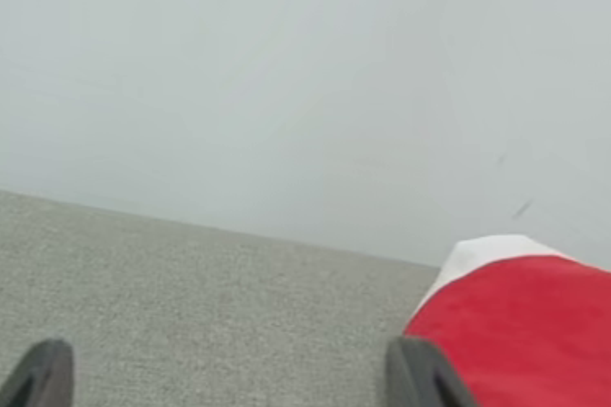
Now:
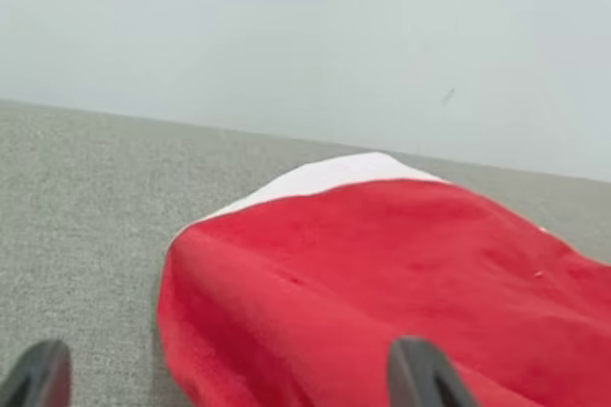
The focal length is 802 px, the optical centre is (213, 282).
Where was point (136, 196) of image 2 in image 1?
[206, 324]
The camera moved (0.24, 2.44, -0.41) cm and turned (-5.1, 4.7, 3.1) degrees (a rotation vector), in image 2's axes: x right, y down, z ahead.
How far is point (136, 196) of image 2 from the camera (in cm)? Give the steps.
Same point in image 1: (206, 324)
Lens distortion: small
Without the rotation = (206, 324) rotated by (5.1, -4.7, -3.1) degrees = (140, 255)
Disparity in y = 255 - 196 = 59 px
Pixels from centre = 255 - 282 = -27 px
Depth = (focal length * move down - pixels from centre * move ahead) / disparity = (802 * 2.44 - (-27) * (-0.41)) / 59 = (1956.88 - 11.07) / 59 = 1945.81 / 59 = 33.0 cm
